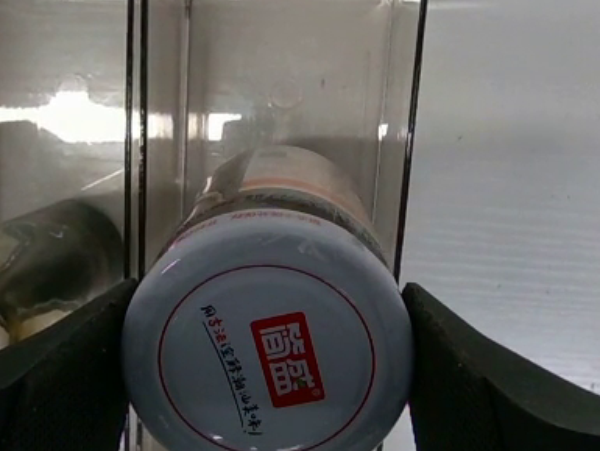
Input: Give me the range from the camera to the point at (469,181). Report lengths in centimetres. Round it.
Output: 24 centimetres.
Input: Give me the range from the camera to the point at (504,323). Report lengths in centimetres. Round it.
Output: 25 centimetres.
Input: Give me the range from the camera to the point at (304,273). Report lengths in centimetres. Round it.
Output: 12 centimetres.
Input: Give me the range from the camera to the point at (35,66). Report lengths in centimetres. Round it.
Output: 23 centimetres.
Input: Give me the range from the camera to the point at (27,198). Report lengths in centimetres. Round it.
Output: 24 centimetres.
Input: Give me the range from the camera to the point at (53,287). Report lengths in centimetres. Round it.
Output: 18 centimetres.
